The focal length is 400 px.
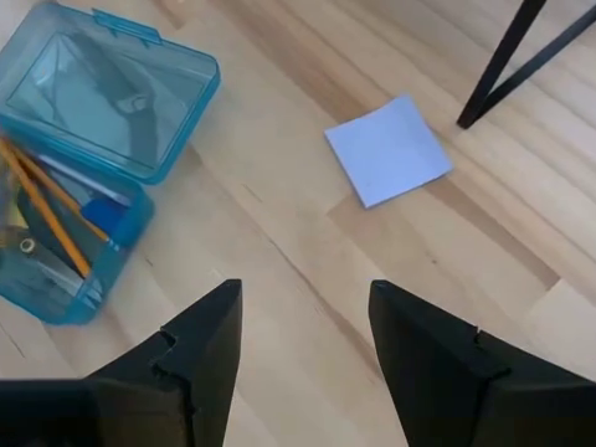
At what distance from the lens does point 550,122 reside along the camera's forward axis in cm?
34.3

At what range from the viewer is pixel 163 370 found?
0.058 m

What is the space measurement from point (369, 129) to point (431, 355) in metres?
0.293

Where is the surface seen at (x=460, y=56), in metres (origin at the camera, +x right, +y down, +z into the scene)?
(0.144, -0.149, 0.367)

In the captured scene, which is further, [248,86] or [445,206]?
[248,86]

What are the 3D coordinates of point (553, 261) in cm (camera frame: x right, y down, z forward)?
(18.8, 2.8, 30.7)

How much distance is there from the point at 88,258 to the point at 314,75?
25.5 cm

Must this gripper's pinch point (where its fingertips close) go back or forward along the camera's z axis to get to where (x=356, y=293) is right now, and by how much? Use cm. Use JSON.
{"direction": "forward", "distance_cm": 19.6}

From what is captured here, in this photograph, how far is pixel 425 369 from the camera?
0.078 metres

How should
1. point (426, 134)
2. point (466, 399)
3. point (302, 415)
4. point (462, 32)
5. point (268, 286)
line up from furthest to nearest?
point (462, 32)
point (426, 134)
point (268, 286)
point (302, 415)
point (466, 399)

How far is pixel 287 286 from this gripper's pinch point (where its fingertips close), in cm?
20.3

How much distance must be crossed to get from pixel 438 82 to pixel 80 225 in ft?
1.100

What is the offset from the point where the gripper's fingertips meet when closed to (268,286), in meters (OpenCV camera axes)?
(-0.026, 0.029, 0.202)

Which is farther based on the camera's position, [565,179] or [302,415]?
[565,179]

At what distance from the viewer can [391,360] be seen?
3.63 inches

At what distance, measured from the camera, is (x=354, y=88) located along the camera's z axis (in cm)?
36.3

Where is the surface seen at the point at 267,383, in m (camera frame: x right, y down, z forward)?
(-0.022, 0.115, 0.289)

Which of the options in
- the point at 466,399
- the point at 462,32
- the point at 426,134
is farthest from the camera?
the point at 462,32

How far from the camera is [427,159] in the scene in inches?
13.18

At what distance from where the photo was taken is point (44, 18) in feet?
1.268

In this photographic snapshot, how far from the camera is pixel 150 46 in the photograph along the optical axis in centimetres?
35.5

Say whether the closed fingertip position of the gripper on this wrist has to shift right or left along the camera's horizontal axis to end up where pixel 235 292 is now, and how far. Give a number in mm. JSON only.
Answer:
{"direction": "left", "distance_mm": 18}

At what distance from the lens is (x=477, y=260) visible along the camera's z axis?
0.310 metres

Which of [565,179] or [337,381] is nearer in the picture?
[337,381]

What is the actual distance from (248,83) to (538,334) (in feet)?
1.012

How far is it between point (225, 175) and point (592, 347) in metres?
0.299

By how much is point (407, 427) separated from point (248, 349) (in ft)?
0.737
